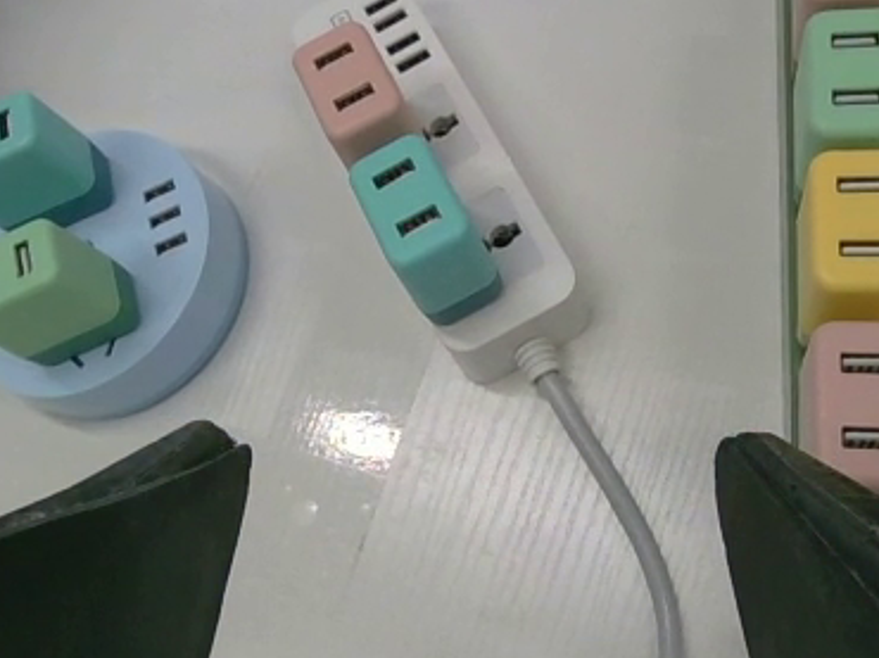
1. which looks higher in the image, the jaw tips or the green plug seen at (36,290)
the green plug seen at (36,290)
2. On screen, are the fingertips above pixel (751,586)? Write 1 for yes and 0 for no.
1
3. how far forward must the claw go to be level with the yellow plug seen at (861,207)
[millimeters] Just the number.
90
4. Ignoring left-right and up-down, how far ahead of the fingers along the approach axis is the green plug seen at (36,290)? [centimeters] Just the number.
11.0
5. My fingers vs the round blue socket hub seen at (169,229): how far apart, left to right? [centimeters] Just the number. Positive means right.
-11.4
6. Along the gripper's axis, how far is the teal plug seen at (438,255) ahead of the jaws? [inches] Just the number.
3.9
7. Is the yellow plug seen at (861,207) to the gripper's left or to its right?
right
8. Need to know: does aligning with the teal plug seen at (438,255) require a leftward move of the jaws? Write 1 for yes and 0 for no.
1
